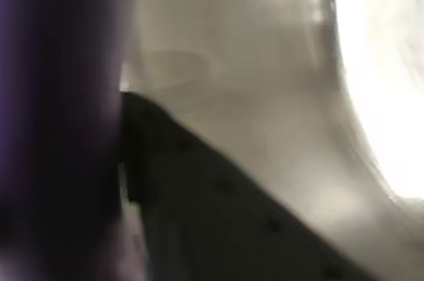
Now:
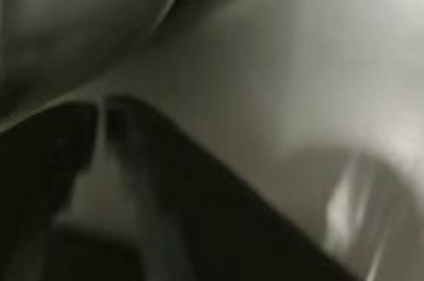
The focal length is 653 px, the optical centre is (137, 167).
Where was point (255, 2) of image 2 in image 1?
out of view
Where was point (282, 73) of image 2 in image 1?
out of view
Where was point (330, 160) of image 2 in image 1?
out of view
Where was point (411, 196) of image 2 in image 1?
out of view
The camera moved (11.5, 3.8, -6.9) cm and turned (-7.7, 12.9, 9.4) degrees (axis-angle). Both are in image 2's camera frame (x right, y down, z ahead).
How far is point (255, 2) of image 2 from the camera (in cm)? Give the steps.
In image 1: out of view, so can't triangulate
Estimated depth: about 22.3 cm
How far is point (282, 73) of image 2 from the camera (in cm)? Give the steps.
In image 1: out of view, so can't triangulate
Estimated depth: about 22.8 cm
